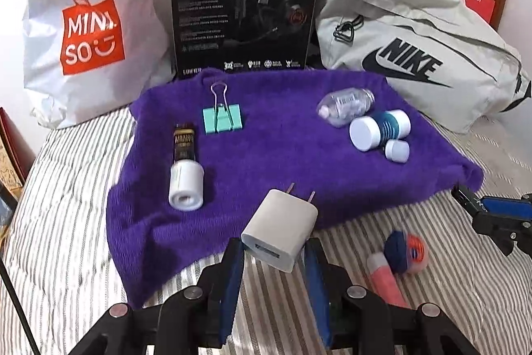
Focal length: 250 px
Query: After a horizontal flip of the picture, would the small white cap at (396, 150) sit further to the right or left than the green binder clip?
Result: left
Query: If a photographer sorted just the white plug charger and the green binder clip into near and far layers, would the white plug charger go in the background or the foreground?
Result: the foreground
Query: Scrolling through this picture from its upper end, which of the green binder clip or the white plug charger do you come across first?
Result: the green binder clip
